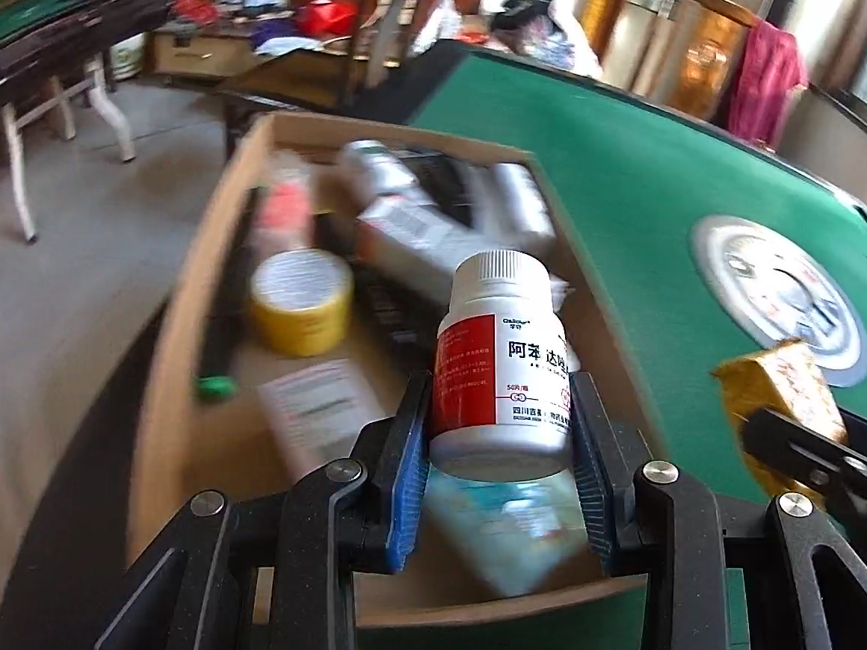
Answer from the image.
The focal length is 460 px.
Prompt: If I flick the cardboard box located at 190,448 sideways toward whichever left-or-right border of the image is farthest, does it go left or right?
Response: right

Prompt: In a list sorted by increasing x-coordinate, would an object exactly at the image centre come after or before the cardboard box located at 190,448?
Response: after

